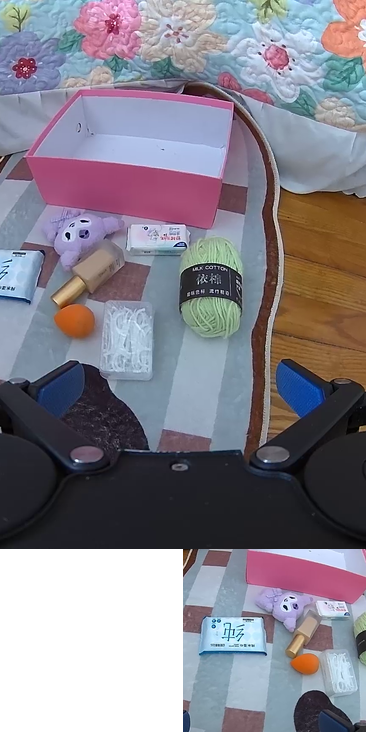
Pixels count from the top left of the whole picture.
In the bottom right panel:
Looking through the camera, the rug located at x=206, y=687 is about 12.0 inches away.
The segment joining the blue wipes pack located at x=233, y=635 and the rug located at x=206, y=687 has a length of 4.1 inches.
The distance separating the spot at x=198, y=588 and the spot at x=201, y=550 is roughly 5.3 inches.
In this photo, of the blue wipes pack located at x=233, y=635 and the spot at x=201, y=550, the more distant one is the spot at x=201, y=550.
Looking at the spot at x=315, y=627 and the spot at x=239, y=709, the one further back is the spot at x=315, y=627.
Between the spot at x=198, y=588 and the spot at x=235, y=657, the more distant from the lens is the spot at x=198, y=588.
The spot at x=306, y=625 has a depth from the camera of 14.6 inches.
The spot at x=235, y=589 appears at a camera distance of 16.1 inches.
